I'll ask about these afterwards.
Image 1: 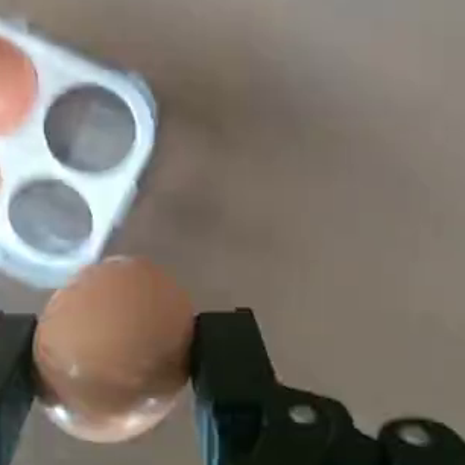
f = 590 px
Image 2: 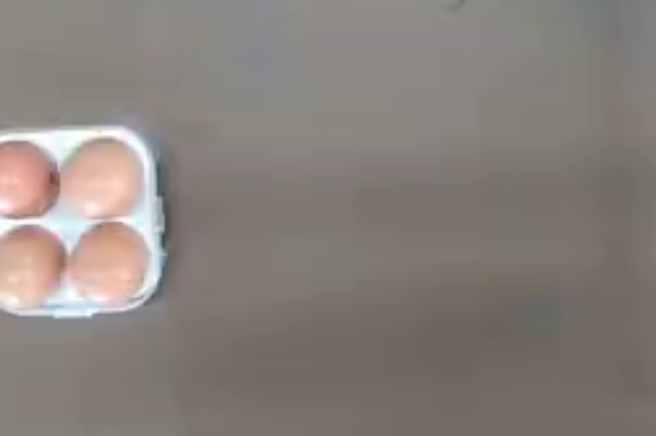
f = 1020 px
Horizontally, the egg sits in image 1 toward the left.
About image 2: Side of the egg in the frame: left.
